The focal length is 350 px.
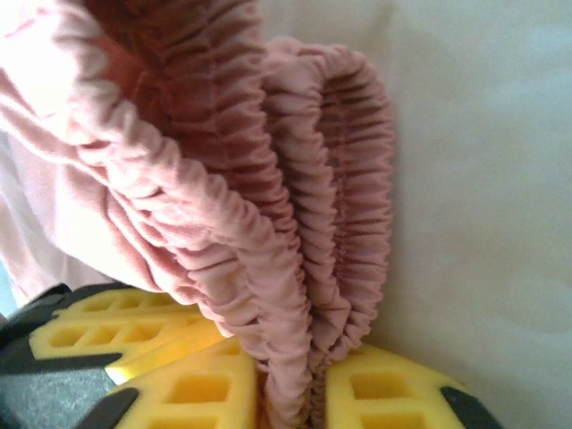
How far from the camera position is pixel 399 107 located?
0.231ft

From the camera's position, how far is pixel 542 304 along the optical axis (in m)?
0.062

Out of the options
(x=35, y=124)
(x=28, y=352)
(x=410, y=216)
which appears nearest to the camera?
(x=35, y=124)

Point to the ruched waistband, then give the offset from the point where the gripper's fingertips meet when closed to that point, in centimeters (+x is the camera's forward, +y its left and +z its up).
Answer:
(304, 269), offset (-2.4, -0.3, 2.5)

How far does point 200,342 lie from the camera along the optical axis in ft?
0.323

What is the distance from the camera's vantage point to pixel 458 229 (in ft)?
0.226

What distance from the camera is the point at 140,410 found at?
0.187ft

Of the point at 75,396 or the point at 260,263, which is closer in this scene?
the point at 260,263

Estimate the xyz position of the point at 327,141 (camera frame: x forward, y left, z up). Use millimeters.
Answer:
(72, -8, 16)

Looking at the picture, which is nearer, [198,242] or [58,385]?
[198,242]

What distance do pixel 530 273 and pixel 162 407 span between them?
6.8 centimetres

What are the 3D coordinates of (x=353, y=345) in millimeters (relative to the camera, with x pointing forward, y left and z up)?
(76, -15, -28)

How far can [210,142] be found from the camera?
6.0 centimetres

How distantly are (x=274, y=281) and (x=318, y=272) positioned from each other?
0.42 inches

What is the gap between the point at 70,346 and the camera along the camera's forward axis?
10.3 centimetres

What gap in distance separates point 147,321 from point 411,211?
0.084m

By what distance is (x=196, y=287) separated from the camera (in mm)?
67

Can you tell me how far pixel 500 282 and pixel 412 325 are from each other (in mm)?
23
